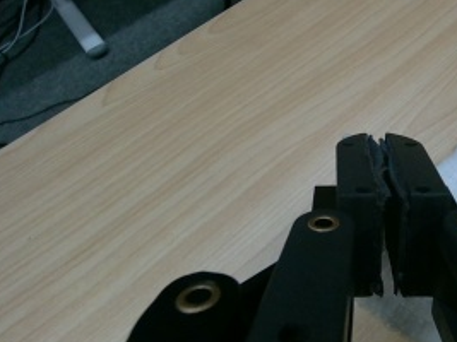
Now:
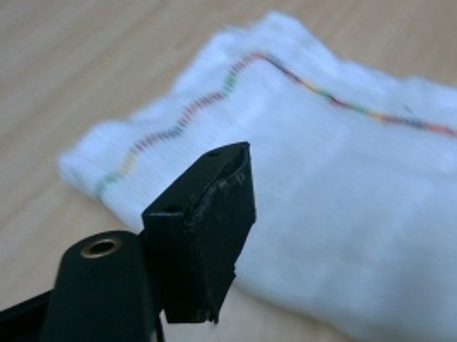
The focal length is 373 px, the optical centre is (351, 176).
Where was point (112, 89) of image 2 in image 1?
[424, 99]
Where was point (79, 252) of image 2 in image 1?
on the gripper
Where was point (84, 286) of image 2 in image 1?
on the gripper
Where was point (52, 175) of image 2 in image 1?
hidden
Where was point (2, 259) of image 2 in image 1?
hidden
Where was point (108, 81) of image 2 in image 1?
[420, 90]
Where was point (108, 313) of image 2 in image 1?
on the gripper
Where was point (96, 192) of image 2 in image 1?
hidden
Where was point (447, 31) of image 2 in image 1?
out of view
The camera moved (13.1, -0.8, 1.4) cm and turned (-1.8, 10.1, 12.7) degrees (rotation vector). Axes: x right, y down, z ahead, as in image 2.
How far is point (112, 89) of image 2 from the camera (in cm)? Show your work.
Match in image 1: (424, 99)
Lens distortion: small
Without the rotation = (424, 99) rotated by (1.8, -10.1, -12.7) degrees = (338, 81)
Shift in x = 338 - 112 = 226 px
Pixels from centre = 338 - 351 = -13 px
Depth = (focal length × move right - pixels from centre × move ahead) / shift = (373 × 13.1 - (-13) × 1.4) / 226 = (4886.3 - (-18.2)) / 226 = 4904.5 / 226 = 21.7 cm
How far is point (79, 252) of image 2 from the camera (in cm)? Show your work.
Match in image 1: it moves with the camera, so can't triangulate
Estimated depth ≈ 6.7 cm
